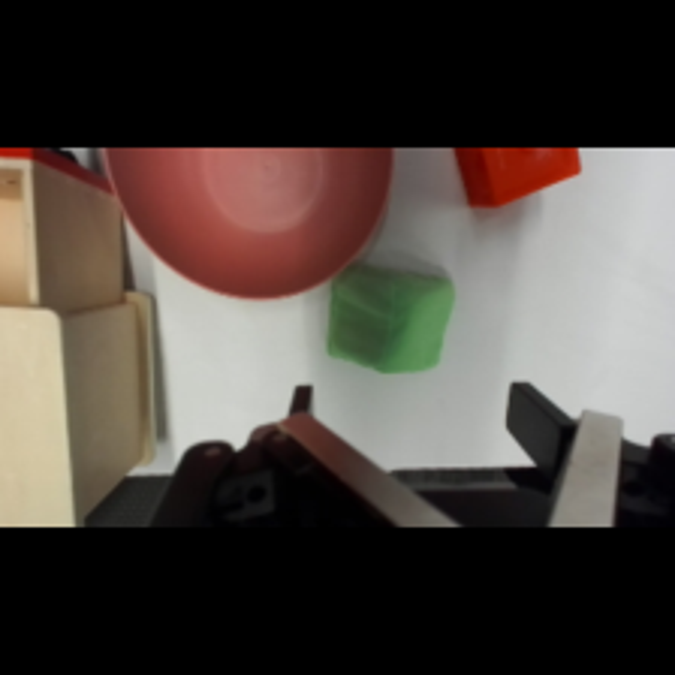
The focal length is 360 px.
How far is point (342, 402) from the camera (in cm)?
34.0
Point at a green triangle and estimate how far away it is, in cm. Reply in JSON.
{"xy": [393, 317], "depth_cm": 25.8}
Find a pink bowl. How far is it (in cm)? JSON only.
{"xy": [248, 212], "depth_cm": 28.3}
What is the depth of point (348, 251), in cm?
24.1
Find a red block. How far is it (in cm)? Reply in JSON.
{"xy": [516, 170], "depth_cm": 22.7}
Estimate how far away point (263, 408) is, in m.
0.341
